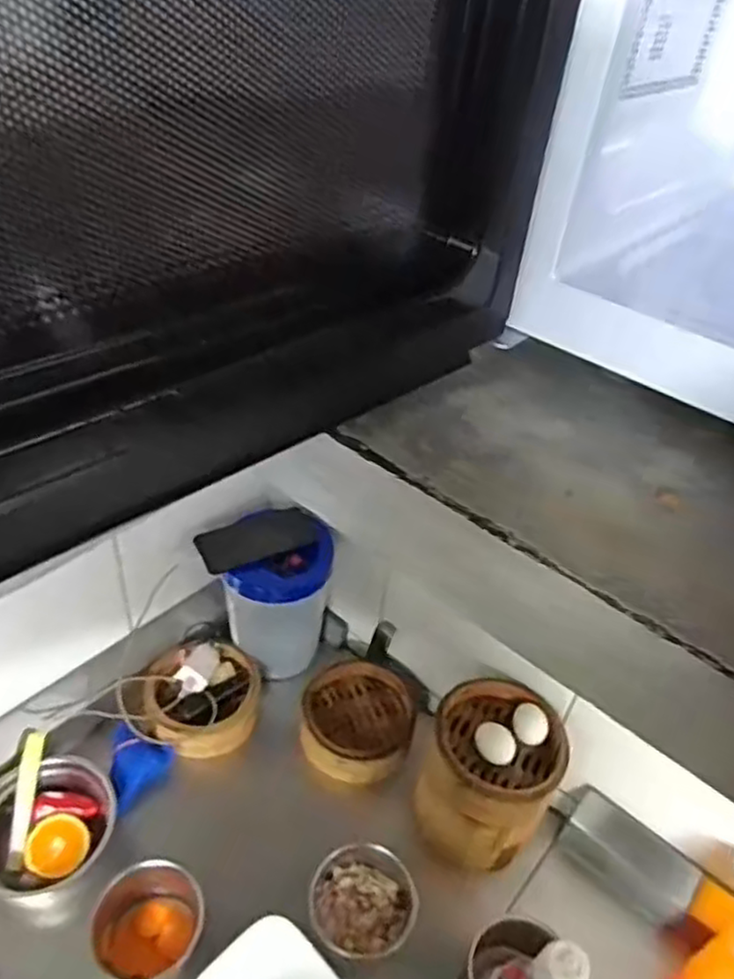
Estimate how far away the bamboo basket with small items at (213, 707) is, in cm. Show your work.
Endpoints: (140, 701), (260, 701)
Actual span ~ 17.6 cm
Span in the image = 260 - 140 = 120 px
Focal length ~ 700 px
Depth = focal length * actual span / span in the image = 700 * 17.6 / 120 = 102.7 cm
